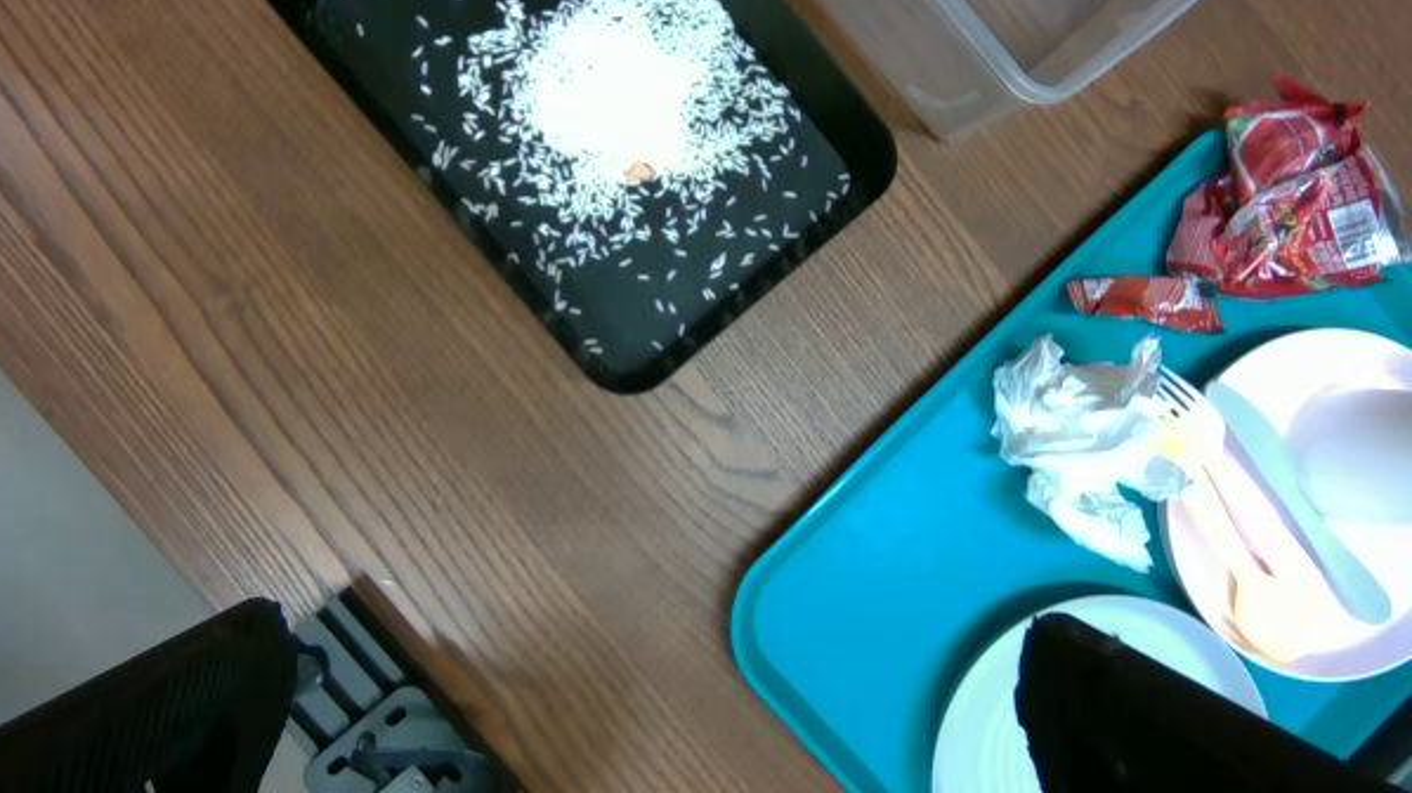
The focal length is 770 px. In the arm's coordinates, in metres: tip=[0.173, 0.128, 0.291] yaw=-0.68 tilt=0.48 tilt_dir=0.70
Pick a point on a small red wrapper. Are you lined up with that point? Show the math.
Small red wrapper: at (1162, 300)
Where the gripper would land: (599, 444)
Gap right in the picture ≈ 0.288 m
Gap up in the picture ≈ 0.077 m
Picture right, in the arm's axes = (cos(yaw), sin(yaw)) = (cos(-0.68), sin(-0.68)) = (0.778, -0.629)
Picture up, in the arm's axes = (-sin(yaw), cos(yaw)) = (0.629, 0.778)
Move = gap right × picture right + gap up × picture up = 0.288 × (0.778, -0.629) + 0.077 × (0.629, 0.778) = (0.272, -0.121) m
New position = tip + move = (0.173, 0.128) + (0.272, -0.121) = (0.445, 0.007) m
Length of the move = √(0.272² + (-0.121)²) = 0.298 m
Lined up (within 0.02 m)? 0.298 ≥ 0.02, so no
